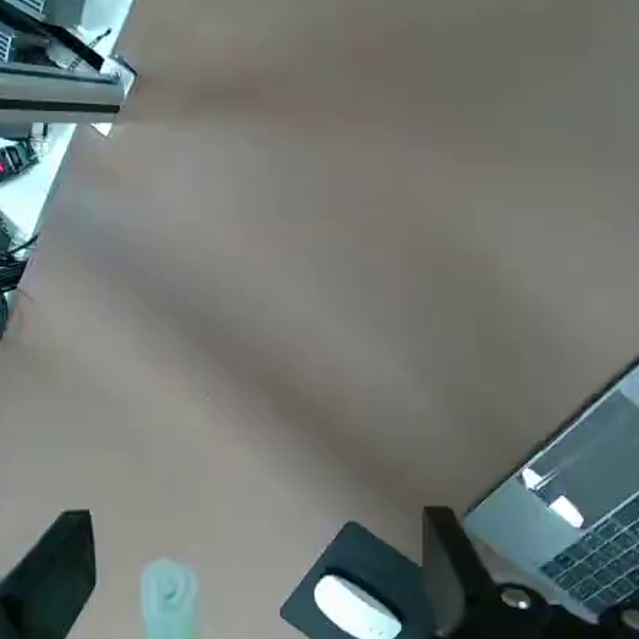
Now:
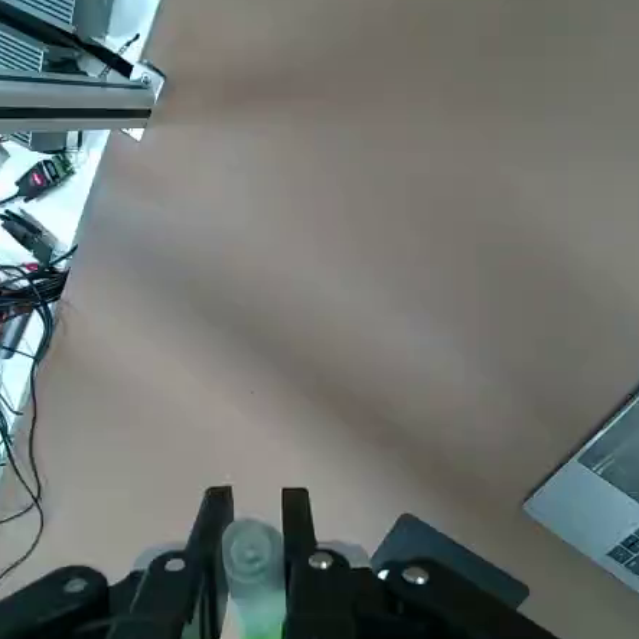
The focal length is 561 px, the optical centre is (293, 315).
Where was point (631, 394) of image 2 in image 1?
[570, 418]
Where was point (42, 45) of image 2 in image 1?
[10, 30]
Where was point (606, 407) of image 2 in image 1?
[547, 429]
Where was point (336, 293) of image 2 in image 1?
[295, 302]
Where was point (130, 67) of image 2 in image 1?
[101, 60]
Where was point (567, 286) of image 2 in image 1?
[517, 311]
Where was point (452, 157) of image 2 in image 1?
[414, 178]
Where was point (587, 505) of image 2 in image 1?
[524, 522]
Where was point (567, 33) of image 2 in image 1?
[530, 68]
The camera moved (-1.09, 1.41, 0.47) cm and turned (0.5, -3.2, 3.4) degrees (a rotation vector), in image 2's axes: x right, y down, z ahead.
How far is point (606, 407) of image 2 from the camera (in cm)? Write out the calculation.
Same point in image 1: (547, 429)
Lens distortion: small
With the camera's turn undone = (547, 429) rotated by (-0.5, 3.2, -3.4) degrees = (593, 421)
Parallax in y = 421 - 407 = 14 px
Pixels from centre = 421 - 315 = 106 px
Depth = (focal length · move down - pixels from centre · move ahead) / parallax = (561 · 1.41 - 106 · 0.47) / 14 = (791.01 - 49.82) / 14 = 741.19 / 14 = 52.9 cm
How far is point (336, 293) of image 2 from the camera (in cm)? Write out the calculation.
Same point in image 1: (295, 302)
Lens distortion: small
With the camera's turn undone = (295, 302) rotated by (-0.5, 3.2, -3.4) degrees = (326, 306)
Parallax in y = 306 - 293 = 13 px
Pixels from centre = 306 - 315 = -9 px
Depth = (focal length · move down - pixels from centre · move ahead) / parallax = (561 · 1.41 - (-9) · 0.47) / 13 = (791.01 - (-4.23)) / 13 = 795.24 / 13 = 61.2 cm
